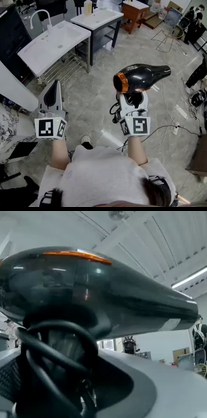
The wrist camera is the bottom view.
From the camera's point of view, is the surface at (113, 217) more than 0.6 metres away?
Yes
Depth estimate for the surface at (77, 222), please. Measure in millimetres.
Approximately 1257 millimetres.
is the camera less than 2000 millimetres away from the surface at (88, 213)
Yes
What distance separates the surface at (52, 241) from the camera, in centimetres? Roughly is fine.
It's about 140 centimetres away.
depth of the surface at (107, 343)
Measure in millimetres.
I'd estimate 6405 millimetres.
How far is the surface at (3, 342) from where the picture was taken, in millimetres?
The camera is 883 millimetres from the surface at (3, 342).
